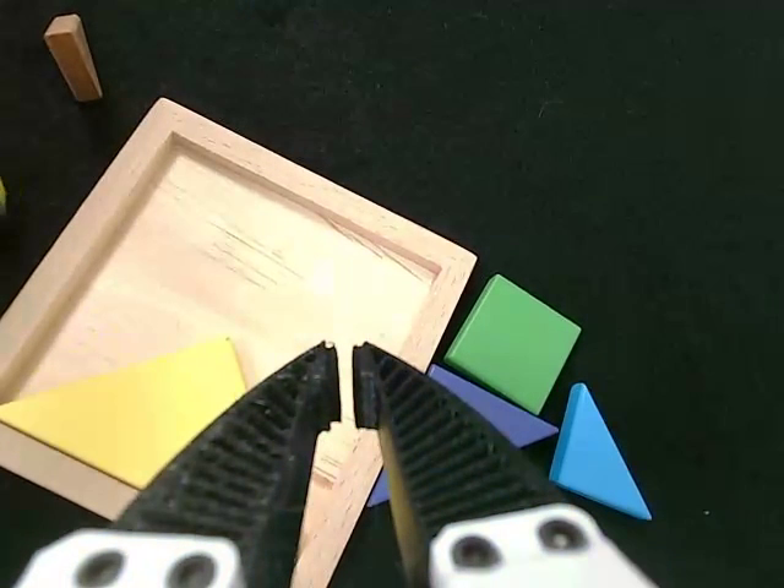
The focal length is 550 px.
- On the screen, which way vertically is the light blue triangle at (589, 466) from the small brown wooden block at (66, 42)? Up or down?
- Down.
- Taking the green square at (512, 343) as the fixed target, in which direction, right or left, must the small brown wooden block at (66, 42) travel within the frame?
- Right.
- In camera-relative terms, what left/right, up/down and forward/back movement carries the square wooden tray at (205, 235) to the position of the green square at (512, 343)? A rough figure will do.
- 103 mm right, 36 mm down and 1 mm forward.
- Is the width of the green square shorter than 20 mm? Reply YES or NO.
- NO.
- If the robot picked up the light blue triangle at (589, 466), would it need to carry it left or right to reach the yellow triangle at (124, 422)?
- Left.
